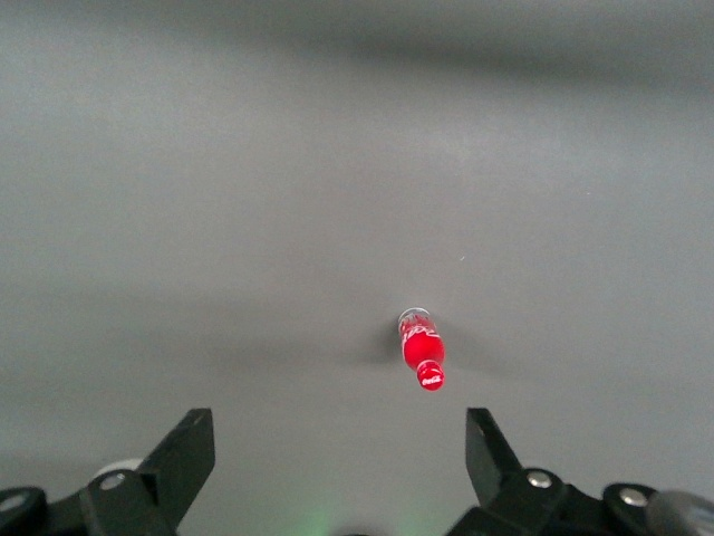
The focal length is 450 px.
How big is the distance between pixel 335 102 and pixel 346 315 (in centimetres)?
29.2

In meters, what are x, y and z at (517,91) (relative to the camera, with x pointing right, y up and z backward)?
(0.200, 0.227, -0.582)

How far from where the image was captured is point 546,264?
62.7 cm

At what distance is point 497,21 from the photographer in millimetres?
563

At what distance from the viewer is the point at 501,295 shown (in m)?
0.636

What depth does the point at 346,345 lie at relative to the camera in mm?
648

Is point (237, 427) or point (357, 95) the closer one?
point (357, 95)

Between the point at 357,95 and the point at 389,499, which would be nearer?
the point at 357,95

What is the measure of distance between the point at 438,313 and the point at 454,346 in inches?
2.36

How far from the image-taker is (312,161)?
59.5 centimetres

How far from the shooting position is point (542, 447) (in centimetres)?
69.8

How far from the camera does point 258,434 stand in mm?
684

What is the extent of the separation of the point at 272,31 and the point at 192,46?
0.103m

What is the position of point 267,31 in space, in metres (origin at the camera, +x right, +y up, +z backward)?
(-0.121, 0.293, -0.559)

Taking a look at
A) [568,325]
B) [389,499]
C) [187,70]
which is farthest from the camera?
[389,499]

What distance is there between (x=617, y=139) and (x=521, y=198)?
0.473 ft

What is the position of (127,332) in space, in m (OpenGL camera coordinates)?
(-0.342, -0.098, -0.645)

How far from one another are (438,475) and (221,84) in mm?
660

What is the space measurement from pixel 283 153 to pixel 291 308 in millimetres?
217

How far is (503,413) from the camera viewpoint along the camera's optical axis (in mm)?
698

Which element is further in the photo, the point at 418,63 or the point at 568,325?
the point at 568,325

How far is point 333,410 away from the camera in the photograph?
2.209 ft

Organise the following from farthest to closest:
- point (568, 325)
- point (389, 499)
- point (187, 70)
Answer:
1. point (389, 499)
2. point (568, 325)
3. point (187, 70)
